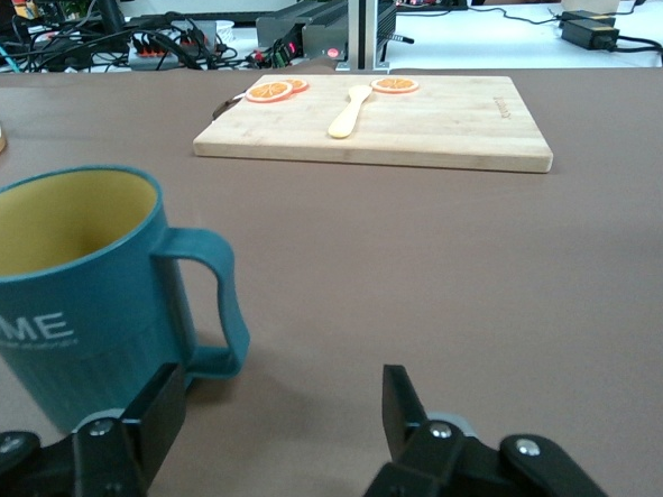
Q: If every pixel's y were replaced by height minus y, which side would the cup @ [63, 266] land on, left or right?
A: Left
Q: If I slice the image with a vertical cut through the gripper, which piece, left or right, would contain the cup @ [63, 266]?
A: Left
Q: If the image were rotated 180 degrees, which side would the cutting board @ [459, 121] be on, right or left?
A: Left
